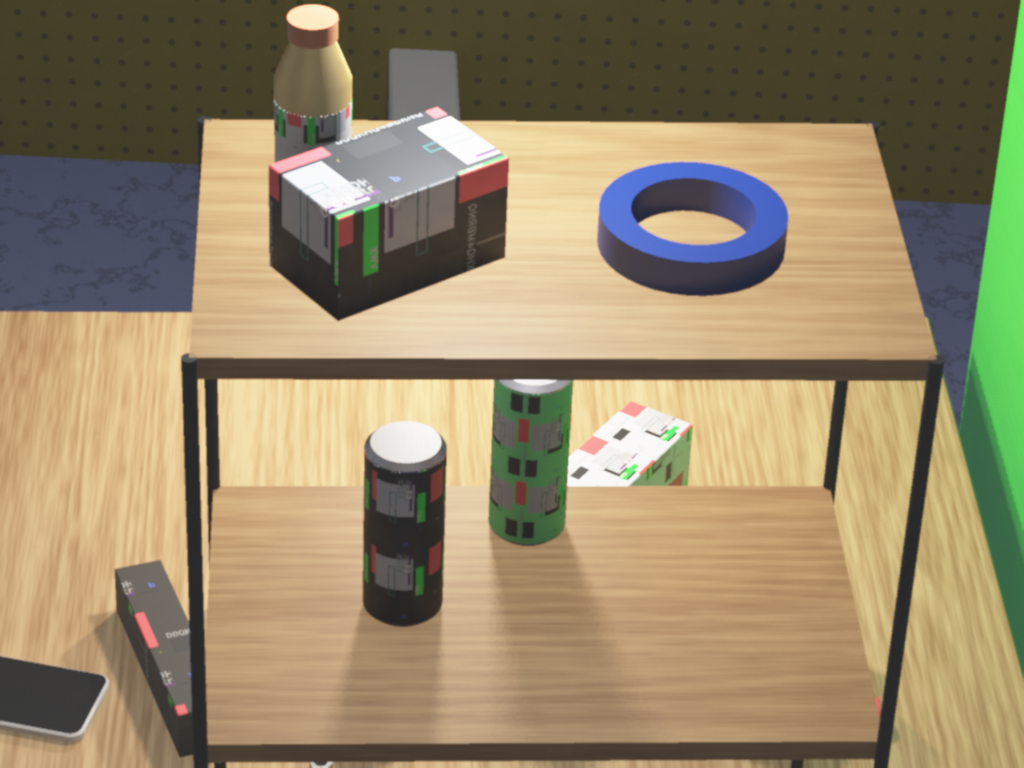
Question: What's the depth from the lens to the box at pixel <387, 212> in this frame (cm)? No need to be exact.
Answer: Estimated at 181 cm.

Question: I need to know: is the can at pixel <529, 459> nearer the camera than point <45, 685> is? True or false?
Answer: true

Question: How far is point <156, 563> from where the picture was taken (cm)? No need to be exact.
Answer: Depth: 253 cm.

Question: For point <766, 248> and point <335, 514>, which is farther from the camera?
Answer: I think point <335, 514>.

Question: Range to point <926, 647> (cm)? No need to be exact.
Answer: About 255 cm from the camera.

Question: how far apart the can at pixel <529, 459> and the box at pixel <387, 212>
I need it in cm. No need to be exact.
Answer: Estimated: 33 cm.

